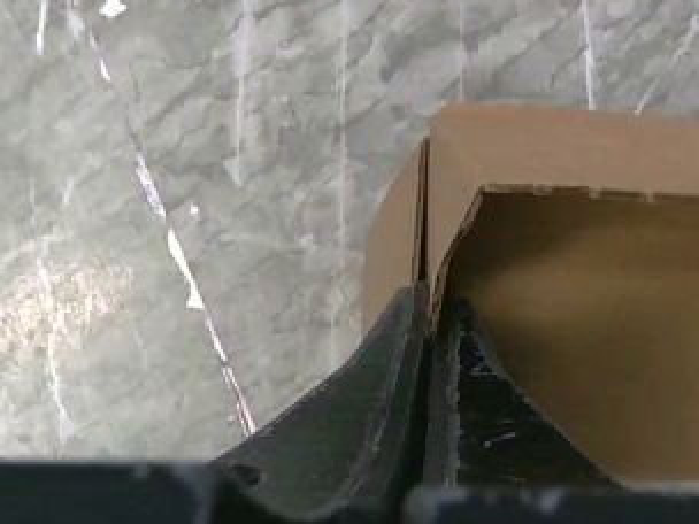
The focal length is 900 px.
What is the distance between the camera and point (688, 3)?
0.276 m

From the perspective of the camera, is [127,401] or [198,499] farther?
[127,401]

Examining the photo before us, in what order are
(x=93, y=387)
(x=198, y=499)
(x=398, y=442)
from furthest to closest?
(x=93, y=387), (x=398, y=442), (x=198, y=499)

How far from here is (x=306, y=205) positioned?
256 mm

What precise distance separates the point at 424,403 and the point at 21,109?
0.188 metres

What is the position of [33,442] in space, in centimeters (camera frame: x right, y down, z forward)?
(-7.9, 4.5, 24.2)

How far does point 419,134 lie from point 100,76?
0.294ft

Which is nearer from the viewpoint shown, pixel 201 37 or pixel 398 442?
pixel 398 442

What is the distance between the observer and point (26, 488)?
1.42 inches

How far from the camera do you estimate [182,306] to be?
0.250m

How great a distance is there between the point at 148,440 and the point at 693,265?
5.89 inches

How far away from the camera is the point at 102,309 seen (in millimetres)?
247

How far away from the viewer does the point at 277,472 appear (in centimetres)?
7.9

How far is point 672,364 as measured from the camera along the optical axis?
0.161 metres

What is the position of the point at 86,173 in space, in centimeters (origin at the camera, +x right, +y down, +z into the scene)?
(-7.0, -2.4, 25.1)

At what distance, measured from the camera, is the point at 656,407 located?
6.34 inches

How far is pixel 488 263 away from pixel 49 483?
0.125m

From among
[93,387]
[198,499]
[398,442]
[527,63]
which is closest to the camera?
[198,499]

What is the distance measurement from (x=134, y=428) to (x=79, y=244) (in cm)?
5.0

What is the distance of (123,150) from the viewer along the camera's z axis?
0.830ft

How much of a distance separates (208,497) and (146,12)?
0.241 metres

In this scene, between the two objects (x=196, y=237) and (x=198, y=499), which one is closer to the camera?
(x=198, y=499)

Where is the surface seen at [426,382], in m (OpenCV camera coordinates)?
(0.009, 0.014, 0.106)
